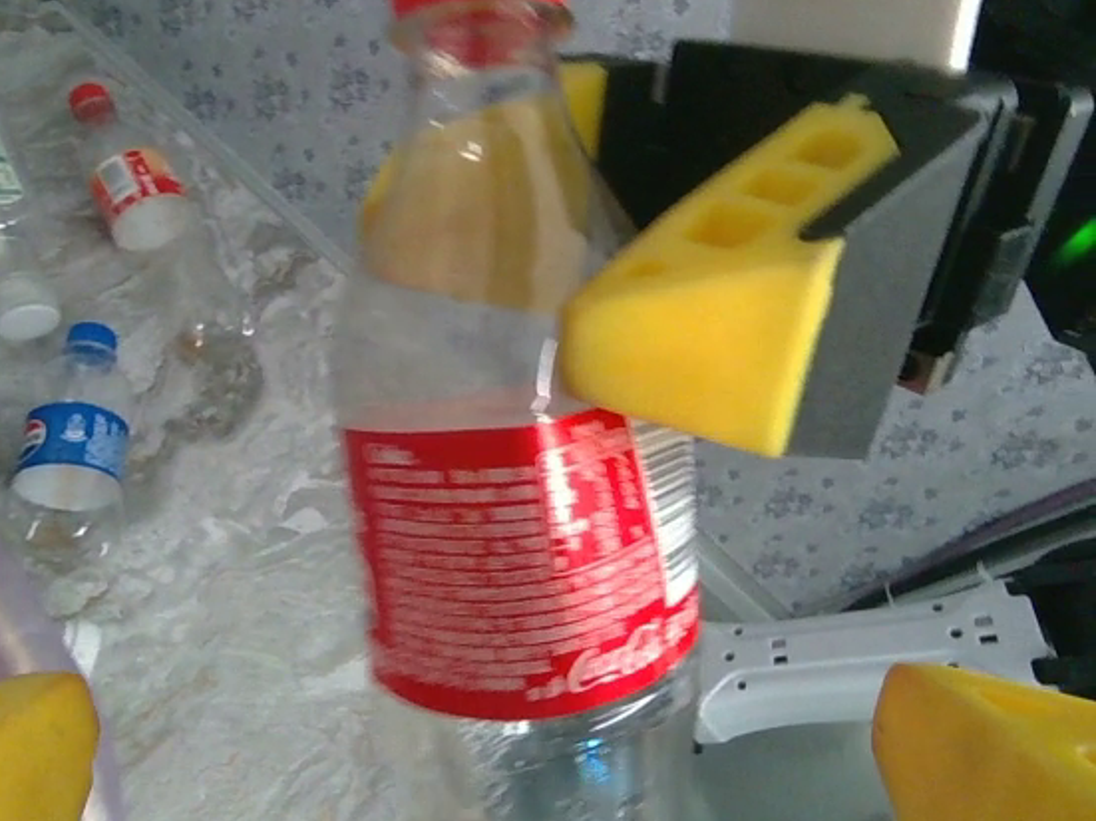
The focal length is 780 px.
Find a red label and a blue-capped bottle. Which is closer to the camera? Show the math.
Red label: pixel (524, 599), depth ≈ 11.6 cm
Blue-capped bottle: pixel (68, 478), depth ≈ 43.7 cm
Comparison: 11.6 < 43.7
Closer to the camera: red label
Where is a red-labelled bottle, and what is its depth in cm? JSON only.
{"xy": [524, 519], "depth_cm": 11.4}
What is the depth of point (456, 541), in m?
0.117
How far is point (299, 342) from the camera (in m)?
0.647
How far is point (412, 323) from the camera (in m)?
0.122
